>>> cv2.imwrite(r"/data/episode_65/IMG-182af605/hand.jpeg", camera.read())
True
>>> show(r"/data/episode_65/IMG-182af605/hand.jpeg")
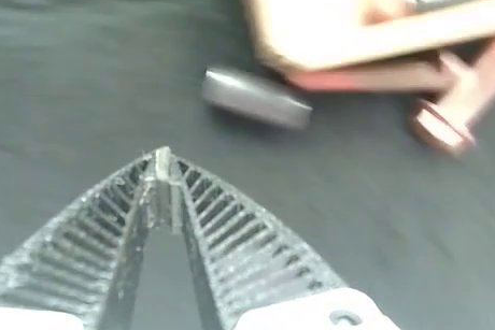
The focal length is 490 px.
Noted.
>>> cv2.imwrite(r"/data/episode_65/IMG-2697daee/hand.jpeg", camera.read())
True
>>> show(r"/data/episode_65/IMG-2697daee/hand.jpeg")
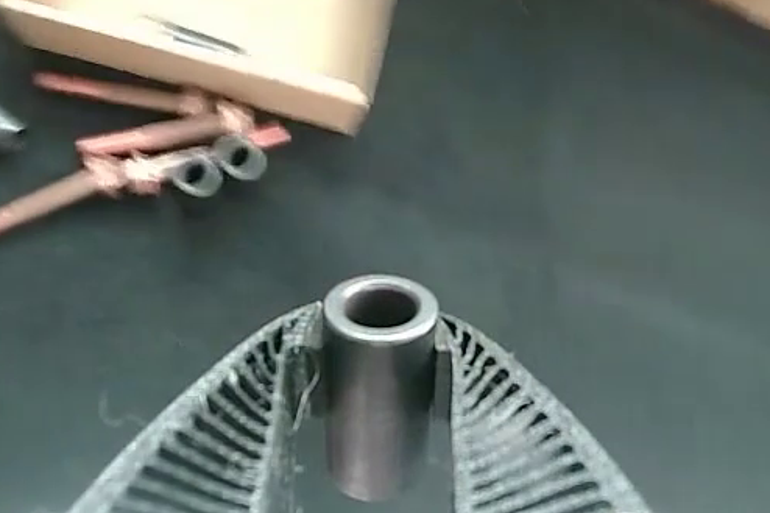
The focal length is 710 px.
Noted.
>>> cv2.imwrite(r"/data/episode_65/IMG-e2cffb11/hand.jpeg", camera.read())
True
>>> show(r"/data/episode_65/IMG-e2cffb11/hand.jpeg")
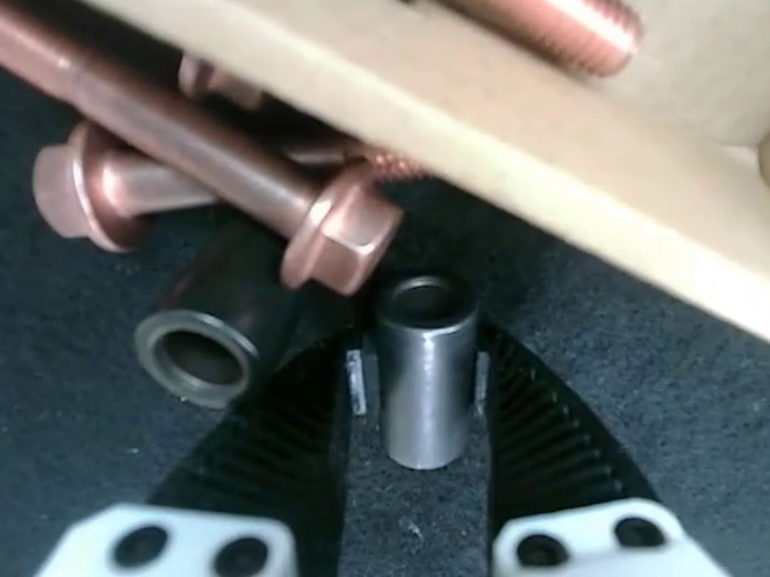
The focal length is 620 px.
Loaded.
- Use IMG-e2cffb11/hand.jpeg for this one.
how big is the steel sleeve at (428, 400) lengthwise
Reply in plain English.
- From one end to the other, the steel sleeve at (428, 400) is roughly 4 cm.
